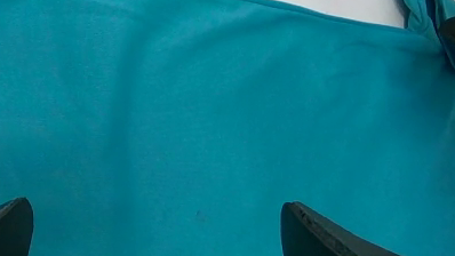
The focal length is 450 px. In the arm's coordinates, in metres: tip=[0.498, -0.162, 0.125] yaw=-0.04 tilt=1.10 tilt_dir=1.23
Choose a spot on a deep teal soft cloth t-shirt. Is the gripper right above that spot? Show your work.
Deep teal soft cloth t-shirt: pixel (158, 106)
Going straight down, the gripper lands at: (68, 210)
Error right in the image ~ 0.052 m
Error up in the image ~ 0.062 m
Image right, in the arm's axes = (cos(yaw), sin(yaw)) = (cos(-0.04), sin(-0.04)) = (0.999, -0.040)
Image up, in the arm's axes = (-sin(yaw), cos(yaw)) = (0.040, 0.999)
Move = error right * image right + error up * image up = 0.052 * (0.999, -0.040) + 0.062 * (0.040, 0.999) = (0.054, 0.060) m
Target = tip + move = (0.498, -0.162) + (0.054, 0.060) = (0.552, -0.102) m
Distance to move = sqrt(0.054**2 + 0.060**2) = 0.081 m
Lined up (within 0.02 m)? 0.081 >= 0.02, so no
